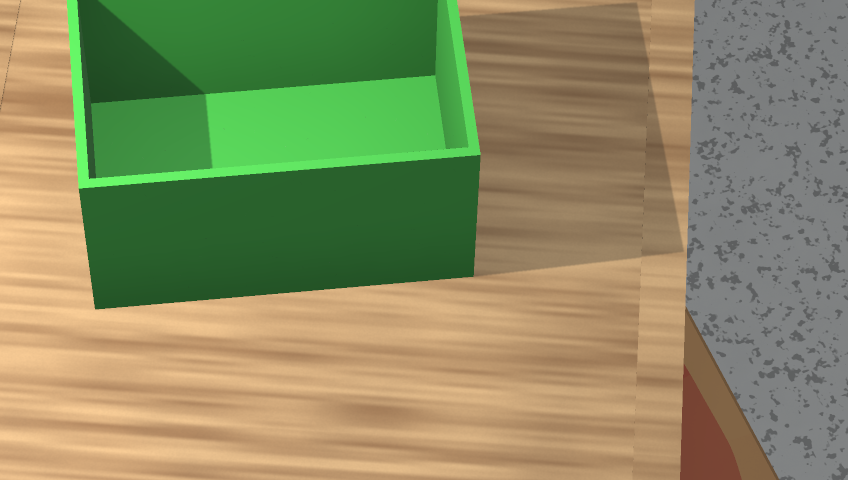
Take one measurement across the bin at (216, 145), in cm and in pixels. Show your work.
Actual size ≈ 13.0 cm
Endpoints: (77, 155), (476, 129)
Size in pixels = √((476 − 77)² + (155 − 129)²) = 400 px
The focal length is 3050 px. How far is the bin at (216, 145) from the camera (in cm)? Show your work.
Distance = focal length × actual size / size in pixels = 3050 × 13.0 / 400 = 99.1 cm
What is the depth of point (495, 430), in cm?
101.5
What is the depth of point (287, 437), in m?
1.01
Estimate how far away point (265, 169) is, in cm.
98.3
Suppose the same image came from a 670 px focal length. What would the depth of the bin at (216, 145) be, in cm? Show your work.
Distance = focal length × actual size / size in pixels = 670 × 13.0 / 400 = 21.8 cm
